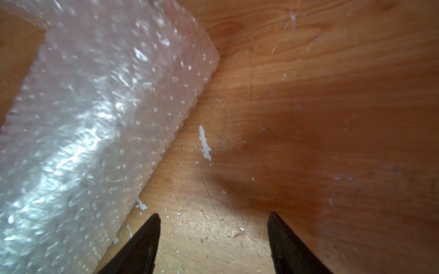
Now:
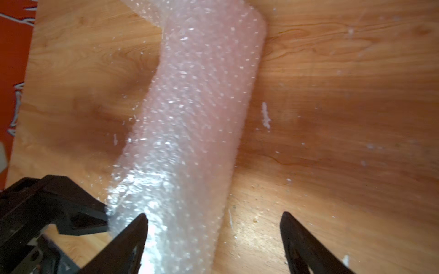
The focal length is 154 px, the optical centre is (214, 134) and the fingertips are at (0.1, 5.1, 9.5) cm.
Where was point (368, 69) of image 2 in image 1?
[321, 67]
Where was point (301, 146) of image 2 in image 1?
[250, 182]
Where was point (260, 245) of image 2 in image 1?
out of view
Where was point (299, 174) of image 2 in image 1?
[253, 221]
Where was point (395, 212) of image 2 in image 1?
[380, 271]
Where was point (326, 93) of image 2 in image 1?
[273, 107]
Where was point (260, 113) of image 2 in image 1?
[198, 141]
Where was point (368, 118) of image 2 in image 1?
[330, 138]
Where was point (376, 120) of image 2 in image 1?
[340, 140]
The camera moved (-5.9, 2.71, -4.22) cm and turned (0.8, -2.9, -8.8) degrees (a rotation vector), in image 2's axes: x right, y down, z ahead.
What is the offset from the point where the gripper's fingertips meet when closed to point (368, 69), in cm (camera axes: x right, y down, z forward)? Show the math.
Same point in image 1: (321, 67)
Lens distortion: small
Corrected for the turn = (321, 67) rotated by (-0.8, 2.9, 8.8) degrees = (342, 85)
Parallax in x = 342 - 368 = -26 px
Pixels from centre = 342 - 214 = 128 px
Depth = (focal length * move right - pixels from centre * move ahead) / parallax = (154 * (-5.9) - 128 * (-4.22)) / (-26) = (-908.6 - (-540.16)) / (-26) = -368.44 / (-26) = 14.2 cm
Right of the camera ≈ 14.2 cm
Down from the camera ≈ -5.6 cm
Offset = (right, down, depth) - fingertips = (14.2, -5.6, 14.2) - (0.1, 5.1, 9.5) = (14.1, -10.7, 4.7) cm
Between the fingers? no
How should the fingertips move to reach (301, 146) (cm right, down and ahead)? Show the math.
Same point in image 1: (250, 182)
Lens distortion: small
Corrected for the turn = (250, 182) rotated by (-0.8, 2.9, 8.8) degrees = (250, 191)
Parallax in x = 250 - 301 = -51 px
Pixels from centre = 250 - 214 = 36 px
Depth = (focal length * move right - pixels from centre * move ahead) / parallax = (154 * (-5.9) - 36 * (-4.22)) / (-51) = (-908.6 - (-151.92)) / (-51) = -756.68 / (-51) = 14.8 cm
Right of the camera = (x - centre x) * depth / focal length = (301 - 214) * 14.8 / 154 = 8.4 cm
Down from the camera = (y - centre y) * depth / focal length = (146 - 134) * 14.8 / 154 = 1.2 cm
Offset = (right, down, depth) - fingertips = (8.4, 1.2, 14.8) - (0.1, 5.1, 9.5) = (8.3, -3.9, 5.3) cm
Between the fingers? no
